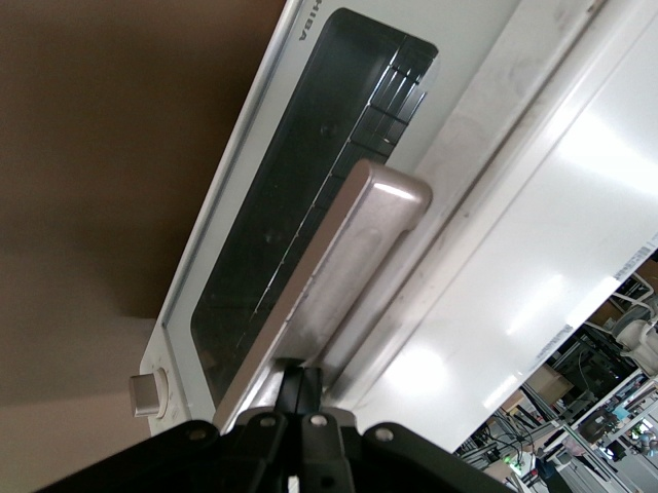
Operator: Locate the oven door with one point.
Robot: 298,204
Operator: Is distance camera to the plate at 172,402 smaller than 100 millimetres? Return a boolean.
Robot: This photo doesn't show any plate.
Operator: Along the viewing direction, how far away is point 440,383 in mm?
Robot: 197 millimetres
Operator: Give the pixel coordinates of the long silver bar handle.
Robot: 351,257
